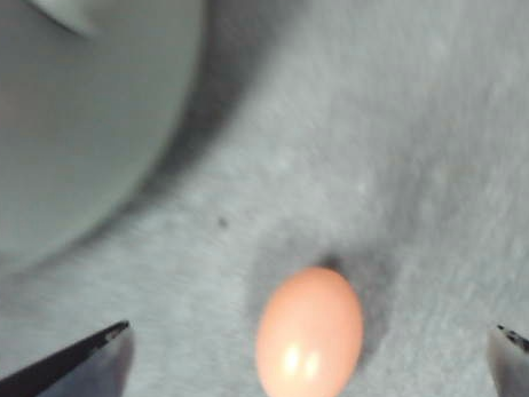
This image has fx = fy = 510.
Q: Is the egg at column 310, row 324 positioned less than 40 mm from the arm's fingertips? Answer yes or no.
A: no
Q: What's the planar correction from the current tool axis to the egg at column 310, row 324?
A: left 4 mm / down 32 mm
